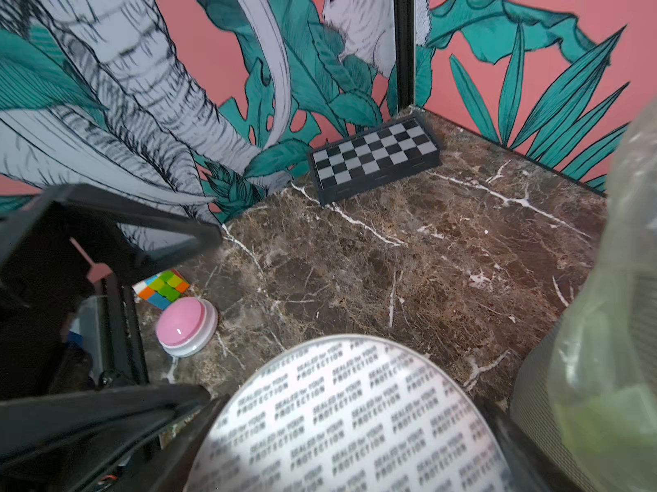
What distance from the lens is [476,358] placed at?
324 millimetres

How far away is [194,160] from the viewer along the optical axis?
530mm

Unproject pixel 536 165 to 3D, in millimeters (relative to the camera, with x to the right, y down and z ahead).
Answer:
(374, -133, 471)

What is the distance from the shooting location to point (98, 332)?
0.48 m

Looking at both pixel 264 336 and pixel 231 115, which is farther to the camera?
pixel 231 115

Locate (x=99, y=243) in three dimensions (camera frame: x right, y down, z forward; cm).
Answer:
(-13.5, -0.1, 17.3)

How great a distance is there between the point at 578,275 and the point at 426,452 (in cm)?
42.2

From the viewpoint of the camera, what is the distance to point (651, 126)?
0.10 metres

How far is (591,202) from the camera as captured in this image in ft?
1.33

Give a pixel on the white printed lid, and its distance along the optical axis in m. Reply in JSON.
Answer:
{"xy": [348, 417], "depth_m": 0.074}

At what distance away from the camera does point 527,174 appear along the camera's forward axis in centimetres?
46.5

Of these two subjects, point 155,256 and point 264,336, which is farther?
point 264,336

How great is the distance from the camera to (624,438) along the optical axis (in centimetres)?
9.7

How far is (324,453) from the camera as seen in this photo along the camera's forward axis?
70 mm

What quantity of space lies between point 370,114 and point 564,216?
0.47m

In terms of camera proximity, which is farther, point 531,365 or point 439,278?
point 439,278

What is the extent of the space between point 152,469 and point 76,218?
0.490 ft
